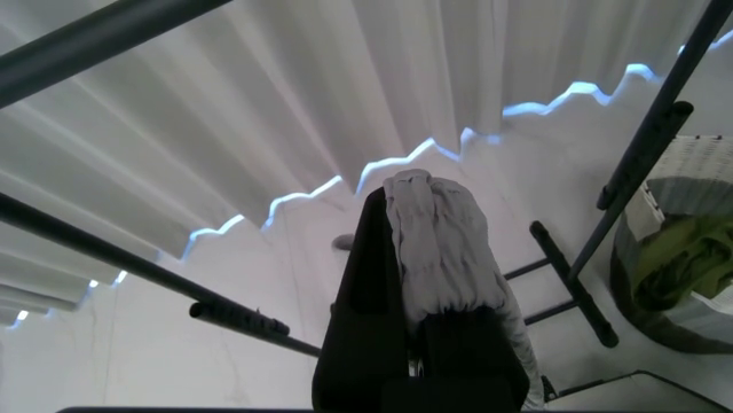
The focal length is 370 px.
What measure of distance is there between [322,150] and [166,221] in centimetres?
69.7

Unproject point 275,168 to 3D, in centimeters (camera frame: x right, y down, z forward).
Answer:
(-33.6, -14.6, 134.6)

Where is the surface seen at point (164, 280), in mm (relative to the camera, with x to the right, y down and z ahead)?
(-273, 97, 489)

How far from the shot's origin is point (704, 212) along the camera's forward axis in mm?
925

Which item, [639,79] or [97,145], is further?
[639,79]

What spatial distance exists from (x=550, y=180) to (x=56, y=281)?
191.5 centimetres

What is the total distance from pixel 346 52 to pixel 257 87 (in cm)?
27.3

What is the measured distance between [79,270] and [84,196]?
0.438m

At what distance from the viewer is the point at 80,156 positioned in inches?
42.07

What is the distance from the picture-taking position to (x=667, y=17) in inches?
45.35

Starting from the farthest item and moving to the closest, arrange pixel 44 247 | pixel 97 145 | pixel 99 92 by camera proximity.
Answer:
pixel 44 247
pixel 97 145
pixel 99 92

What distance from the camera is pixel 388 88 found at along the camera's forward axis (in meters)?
1.161

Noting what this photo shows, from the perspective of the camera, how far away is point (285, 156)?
4.267 ft

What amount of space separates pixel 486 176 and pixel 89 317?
169.5 centimetres

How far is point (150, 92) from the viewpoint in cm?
96.8

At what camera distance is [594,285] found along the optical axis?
3.568 feet

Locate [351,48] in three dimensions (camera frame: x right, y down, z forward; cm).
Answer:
(-4.6, -44.0, 101.5)

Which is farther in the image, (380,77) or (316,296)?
(316,296)

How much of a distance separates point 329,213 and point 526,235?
2.330ft

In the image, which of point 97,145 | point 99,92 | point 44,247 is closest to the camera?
point 99,92

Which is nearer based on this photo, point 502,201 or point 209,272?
point 502,201

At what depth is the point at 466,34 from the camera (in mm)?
1048

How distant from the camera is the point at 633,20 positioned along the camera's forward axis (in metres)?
1.088
